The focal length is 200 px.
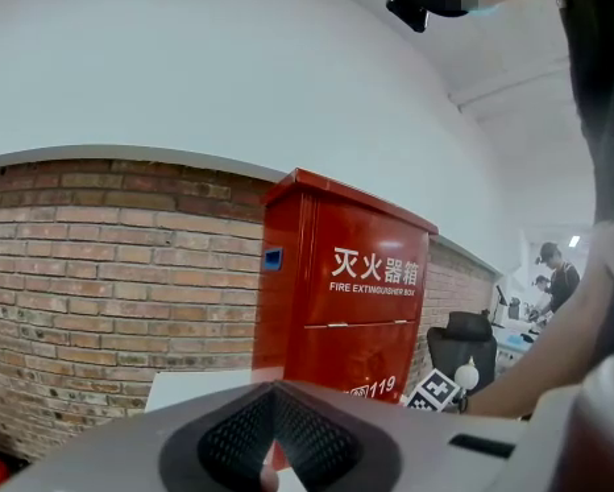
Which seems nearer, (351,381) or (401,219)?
(351,381)

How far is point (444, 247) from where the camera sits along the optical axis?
1374 millimetres

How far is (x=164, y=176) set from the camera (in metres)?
0.540

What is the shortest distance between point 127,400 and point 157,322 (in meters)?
0.333

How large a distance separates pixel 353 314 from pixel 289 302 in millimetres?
115

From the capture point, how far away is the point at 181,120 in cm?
45.5

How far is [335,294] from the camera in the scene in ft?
0.982

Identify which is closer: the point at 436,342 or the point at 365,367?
the point at 365,367

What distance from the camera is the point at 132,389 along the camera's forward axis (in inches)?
15.75

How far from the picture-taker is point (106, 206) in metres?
0.439

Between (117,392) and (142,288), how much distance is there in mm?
400

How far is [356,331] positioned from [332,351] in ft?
0.180

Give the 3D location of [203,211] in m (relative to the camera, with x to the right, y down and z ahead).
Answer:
(-0.330, -0.122, 0.599)

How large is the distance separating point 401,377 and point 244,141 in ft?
2.425

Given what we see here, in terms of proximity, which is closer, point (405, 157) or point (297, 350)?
point (297, 350)

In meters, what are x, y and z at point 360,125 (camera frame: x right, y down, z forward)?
(0.231, -0.504, 0.808)

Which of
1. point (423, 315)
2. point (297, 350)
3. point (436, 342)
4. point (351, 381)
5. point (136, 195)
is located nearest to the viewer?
point (297, 350)

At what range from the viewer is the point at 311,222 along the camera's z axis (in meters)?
0.288

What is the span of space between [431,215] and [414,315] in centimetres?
85.8

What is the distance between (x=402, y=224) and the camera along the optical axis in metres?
0.388

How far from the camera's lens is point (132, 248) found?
0.474 m

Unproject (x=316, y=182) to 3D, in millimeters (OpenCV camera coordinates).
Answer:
(15, -89, 284)

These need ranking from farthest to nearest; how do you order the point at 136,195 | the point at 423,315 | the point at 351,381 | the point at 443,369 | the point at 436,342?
the point at 423,315, the point at 436,342, the point at 443,369, the point at 136,195, the point at 351,381
